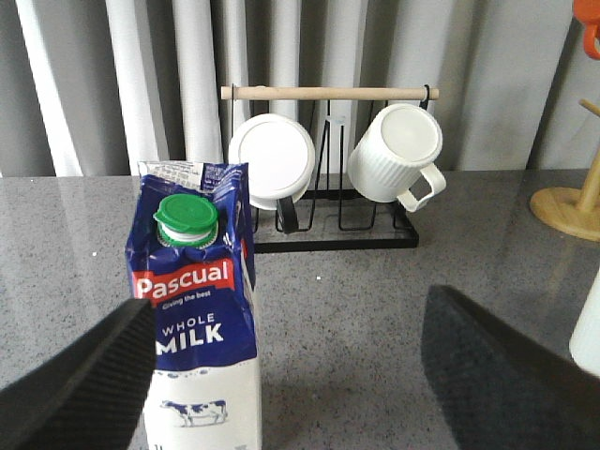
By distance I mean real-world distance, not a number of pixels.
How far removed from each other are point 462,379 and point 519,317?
42.9 centimetres

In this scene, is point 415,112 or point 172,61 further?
point 172,61

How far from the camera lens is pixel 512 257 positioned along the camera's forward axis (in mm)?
560

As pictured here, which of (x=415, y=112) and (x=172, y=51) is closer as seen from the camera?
(x=415, y=112)

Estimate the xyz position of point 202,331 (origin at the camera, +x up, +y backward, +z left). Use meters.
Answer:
(-0.068, -0.253, 0.053)

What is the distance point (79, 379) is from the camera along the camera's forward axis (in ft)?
0.25

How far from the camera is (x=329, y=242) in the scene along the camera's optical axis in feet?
1.77

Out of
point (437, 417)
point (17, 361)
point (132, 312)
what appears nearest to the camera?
point (132, 312)

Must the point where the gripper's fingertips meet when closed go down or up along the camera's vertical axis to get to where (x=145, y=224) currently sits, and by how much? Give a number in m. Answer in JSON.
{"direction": "up", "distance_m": 0.024}

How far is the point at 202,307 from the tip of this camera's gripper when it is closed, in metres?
0.14

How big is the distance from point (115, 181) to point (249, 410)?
0.48 m

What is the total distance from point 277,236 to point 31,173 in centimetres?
40.3

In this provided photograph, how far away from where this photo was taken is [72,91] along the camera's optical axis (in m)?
0.63

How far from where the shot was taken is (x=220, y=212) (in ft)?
0.84

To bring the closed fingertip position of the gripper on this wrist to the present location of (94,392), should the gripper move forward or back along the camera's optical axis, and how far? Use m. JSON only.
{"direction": "back", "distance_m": 0.037}

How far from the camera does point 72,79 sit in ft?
2.04

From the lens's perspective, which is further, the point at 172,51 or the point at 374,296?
the point at 172,51

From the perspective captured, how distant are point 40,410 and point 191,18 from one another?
59.2cm

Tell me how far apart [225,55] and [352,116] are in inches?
7.63

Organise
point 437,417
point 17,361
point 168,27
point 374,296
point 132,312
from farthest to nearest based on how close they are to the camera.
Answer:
point 168,27, point 374,296, point 17,361, point 437,417, point 132,312

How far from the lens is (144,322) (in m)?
0.10

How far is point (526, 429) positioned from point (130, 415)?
2.90 inches

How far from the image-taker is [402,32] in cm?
63.3

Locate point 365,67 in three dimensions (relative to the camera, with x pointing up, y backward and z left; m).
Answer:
(0.204, -0.680, -0.096)

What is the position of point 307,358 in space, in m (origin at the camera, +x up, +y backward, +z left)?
(-0.132, -0.403, -0.006)

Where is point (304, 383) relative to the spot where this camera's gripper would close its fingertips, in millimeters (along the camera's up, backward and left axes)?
(-113, -264, -4)

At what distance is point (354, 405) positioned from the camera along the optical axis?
0.36 m
